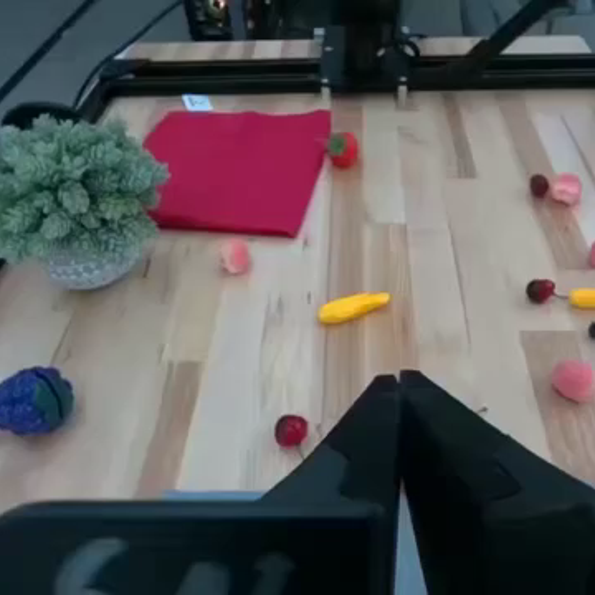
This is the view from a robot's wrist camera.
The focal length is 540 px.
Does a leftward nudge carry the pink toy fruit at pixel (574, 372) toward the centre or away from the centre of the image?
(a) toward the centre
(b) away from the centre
a

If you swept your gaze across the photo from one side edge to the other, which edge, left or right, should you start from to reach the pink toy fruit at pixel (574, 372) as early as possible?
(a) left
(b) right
b

